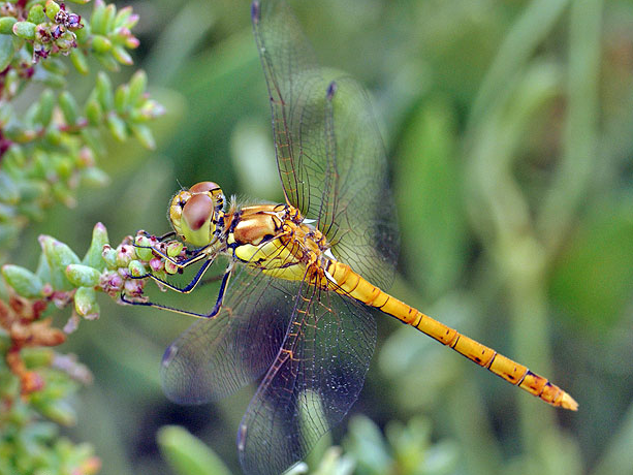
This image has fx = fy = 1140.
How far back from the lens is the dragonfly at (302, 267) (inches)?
3.8 in or so.
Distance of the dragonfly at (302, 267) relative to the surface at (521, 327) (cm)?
Roughly 3.1 cm.
